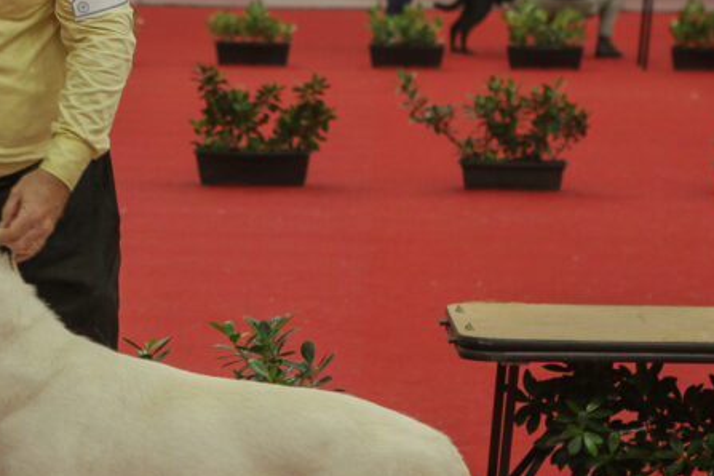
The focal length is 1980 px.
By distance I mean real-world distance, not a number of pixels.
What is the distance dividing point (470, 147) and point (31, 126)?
759 centimetres

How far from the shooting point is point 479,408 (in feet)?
21.1

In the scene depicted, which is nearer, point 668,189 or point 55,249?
point 55,249

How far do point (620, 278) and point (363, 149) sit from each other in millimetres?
4173

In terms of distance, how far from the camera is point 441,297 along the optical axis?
27.1 feet

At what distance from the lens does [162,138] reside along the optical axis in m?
13.0

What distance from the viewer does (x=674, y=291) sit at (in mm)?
8543

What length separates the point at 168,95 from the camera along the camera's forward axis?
15441 millimetres

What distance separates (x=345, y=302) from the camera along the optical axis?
26.6 feet

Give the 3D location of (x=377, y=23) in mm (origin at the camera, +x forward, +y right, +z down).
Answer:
(17720, 183, -1917)

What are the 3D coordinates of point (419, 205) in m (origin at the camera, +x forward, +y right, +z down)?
(10.64, 0.33, -0.18)

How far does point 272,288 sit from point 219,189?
110 inches

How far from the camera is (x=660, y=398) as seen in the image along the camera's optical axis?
17.1 ft

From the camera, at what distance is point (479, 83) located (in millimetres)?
16488

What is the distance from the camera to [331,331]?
297 inches

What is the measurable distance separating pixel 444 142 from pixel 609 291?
466 cm

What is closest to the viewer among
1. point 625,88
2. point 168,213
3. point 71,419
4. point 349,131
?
point 71,419

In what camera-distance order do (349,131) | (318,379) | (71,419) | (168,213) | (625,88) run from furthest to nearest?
(625,88) → (349,131) → (168,213) → (318,379) → (71,419)

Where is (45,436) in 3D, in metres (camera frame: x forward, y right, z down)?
(3.53, -0.56, 0.36)

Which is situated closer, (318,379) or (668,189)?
(318,379)

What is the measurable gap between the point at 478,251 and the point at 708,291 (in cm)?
122

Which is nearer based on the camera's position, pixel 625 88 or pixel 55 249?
pixel 55 249

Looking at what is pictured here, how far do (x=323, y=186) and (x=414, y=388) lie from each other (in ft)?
15.1
